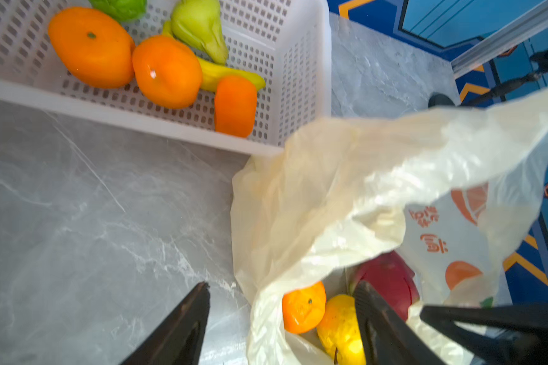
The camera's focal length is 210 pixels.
How far the fingers are from the pink dragon fruit near (391,277)? Give it in centimeters.
The pink dragon fruit near (391,277) sits 26.8cm from the gripper's fingertips.
